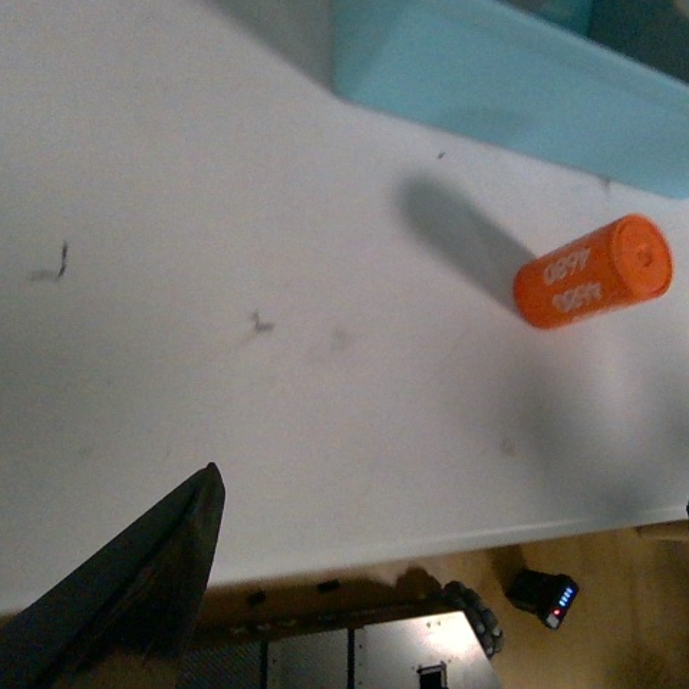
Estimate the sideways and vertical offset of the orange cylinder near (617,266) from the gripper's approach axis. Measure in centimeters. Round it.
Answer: Right: 10 cm, down: 3 cm
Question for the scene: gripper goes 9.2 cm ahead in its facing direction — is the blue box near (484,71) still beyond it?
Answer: Yes
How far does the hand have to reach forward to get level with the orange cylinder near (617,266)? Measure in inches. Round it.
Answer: 7 in
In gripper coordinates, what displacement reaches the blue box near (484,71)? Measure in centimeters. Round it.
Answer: Right: 4 cm, up: 5 cm, forward: 22 cm
